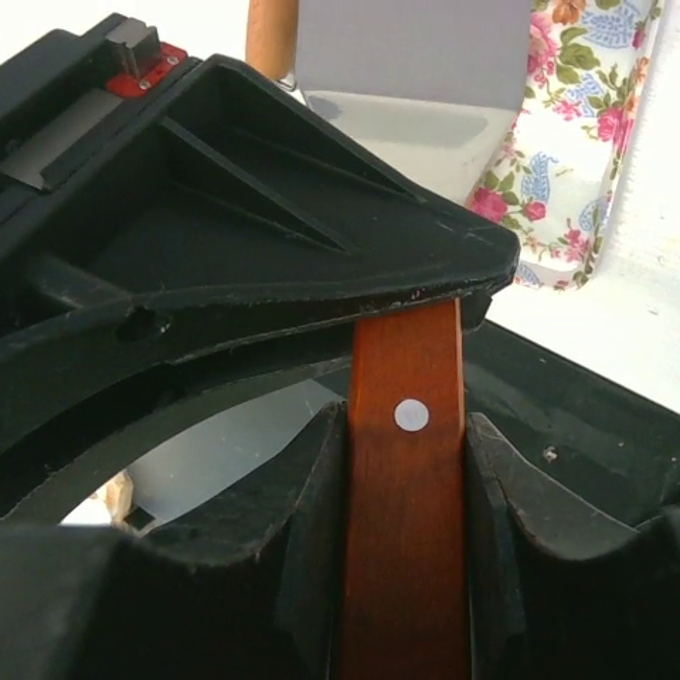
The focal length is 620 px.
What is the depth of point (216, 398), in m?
0.139
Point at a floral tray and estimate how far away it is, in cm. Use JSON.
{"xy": [547, 183], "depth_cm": 36.7}
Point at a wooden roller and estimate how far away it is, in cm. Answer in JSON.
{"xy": [272, 53], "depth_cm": 39.4}
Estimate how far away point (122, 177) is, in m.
0.117
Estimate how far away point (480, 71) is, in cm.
35.9
